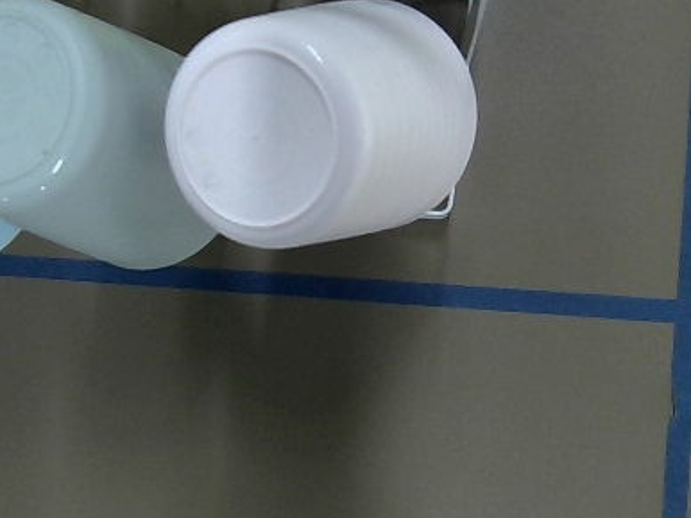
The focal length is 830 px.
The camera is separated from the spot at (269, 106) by 20.2 cm.
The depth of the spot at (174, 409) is 36.1 cm.
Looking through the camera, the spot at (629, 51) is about 35.8 cm away.
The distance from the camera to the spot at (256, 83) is 20.2 cm.
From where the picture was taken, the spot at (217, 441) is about 35.9 cm away.
